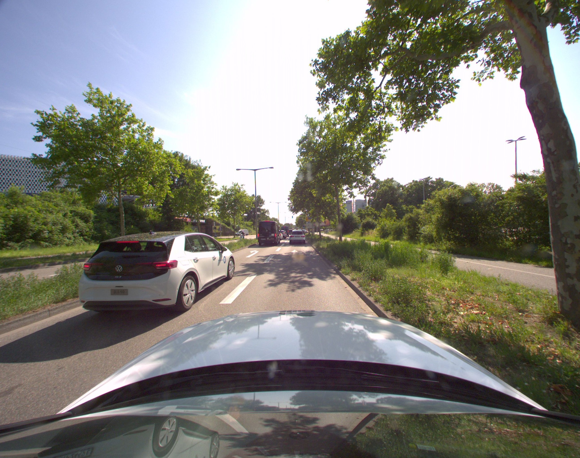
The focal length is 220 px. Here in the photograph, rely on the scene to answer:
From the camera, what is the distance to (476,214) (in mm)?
13195

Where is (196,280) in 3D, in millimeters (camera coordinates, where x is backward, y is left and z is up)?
(-4597, 2072, -1097)

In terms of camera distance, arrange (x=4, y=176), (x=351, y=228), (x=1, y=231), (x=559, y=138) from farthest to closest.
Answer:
(x=4, y=176), (x=351, y=228), (x=1, y=231), (x=559, y=138)

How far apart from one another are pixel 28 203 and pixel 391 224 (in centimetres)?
4106

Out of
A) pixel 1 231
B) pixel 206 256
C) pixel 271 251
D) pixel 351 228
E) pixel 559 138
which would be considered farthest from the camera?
pixel 351 228

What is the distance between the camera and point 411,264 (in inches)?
306

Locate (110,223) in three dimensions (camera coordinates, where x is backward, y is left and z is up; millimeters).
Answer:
(-33521, 28399, 662)

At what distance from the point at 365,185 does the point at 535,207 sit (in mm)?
10056

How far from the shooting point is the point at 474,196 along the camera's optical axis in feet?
40.9

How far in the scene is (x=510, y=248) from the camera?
1073 centimetres

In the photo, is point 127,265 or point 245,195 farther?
point 245,195

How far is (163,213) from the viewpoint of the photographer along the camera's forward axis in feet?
133

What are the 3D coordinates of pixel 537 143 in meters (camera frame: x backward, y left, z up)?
(-2.96, -3.33, 1.14)

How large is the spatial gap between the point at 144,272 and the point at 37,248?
27.5m

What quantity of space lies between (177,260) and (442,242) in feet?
50.1

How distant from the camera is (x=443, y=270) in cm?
641

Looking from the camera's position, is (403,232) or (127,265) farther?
(403,232)

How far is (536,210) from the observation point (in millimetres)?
8973

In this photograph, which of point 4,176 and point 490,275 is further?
point 4,176

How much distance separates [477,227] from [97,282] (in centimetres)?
1646

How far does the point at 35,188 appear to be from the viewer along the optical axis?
7604 cm

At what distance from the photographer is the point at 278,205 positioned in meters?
67.4

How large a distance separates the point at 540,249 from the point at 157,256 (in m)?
14.4
